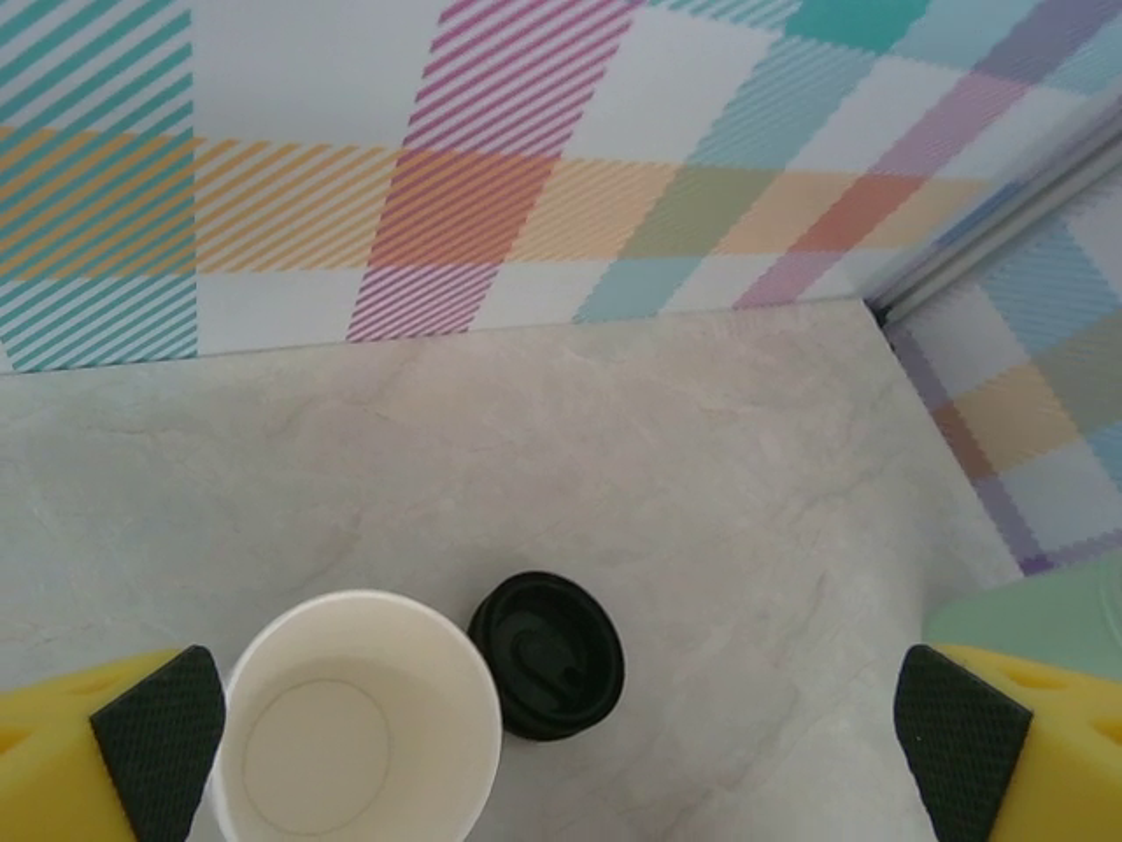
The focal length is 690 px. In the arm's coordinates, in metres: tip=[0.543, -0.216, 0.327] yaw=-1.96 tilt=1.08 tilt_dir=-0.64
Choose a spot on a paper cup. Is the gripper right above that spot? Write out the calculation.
Paper cup: pixel (363, 735)
Where the gripper would land: (306, 804)
Offset right in the image ≈ 0.020 m
Offset up in the image ≈ 0.028 m
Image right, in the arm's axes = (cos(yaw), sin(yaw)) = (cos(-1.96), sin(-1.96)) = (-0.379, -0.925)
Image up, in the arm's axes = (-sin(yaw), cos(yaw)) = (0.925, -0.379)
Move = offset right · image right + offset up · image up = 0.020 · (-0.379, -0.925) + 0.028 · (0.925, -0.379) = (0.018, -0.029) m
Target = tip + move = (0.543, -0.216) + (0.018, -0.029) = (0.561, -0.245) m
Distance to move = √(0.018² + (-0.029)²) = 0.034 m
Lined up (within 0.02 m)? 0.034 ≥ 0.02, so no
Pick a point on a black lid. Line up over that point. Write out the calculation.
Black lid: pixel (547, 641)
Where the gripper would land: (306, 804)
Offset right in the image ≈ 0.122 m
Offset up in the image ≈ 0.087 m
Image right, in the arm's axes = (cos(yaw), sin(yaw)) = (cos(-1.96), sin(-1.96)) = (-0.379, -0.925)
Image up, in the arm's axes = (-sin(yaw), cos(yaw)) = (0.925, -0.379)
Move = offset right · image right + offset up · image up = 0.122 · (-0.379, -0.925) + 0.087 · (0.925, -0.379) = (0.034, -0.146) m
Target = tip + move = (0.543, -0.216) + (0.034, -0.146) = (0.577, -0.362) m
Distance to move = √(0.034² + (-0.146)²) = 0.150 m
Already lined up (within 0.02 m)? 0.150 ≥ 0.02, so no
